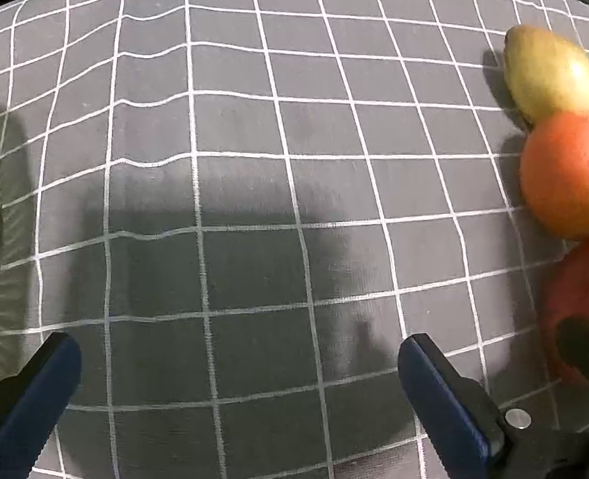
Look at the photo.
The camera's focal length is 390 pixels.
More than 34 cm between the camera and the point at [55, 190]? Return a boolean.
False
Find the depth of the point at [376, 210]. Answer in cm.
17.2 cm
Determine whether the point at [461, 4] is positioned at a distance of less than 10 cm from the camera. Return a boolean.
False
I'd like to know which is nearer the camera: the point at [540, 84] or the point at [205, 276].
The point at [205, 276]
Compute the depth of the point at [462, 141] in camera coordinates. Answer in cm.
19.7 cm
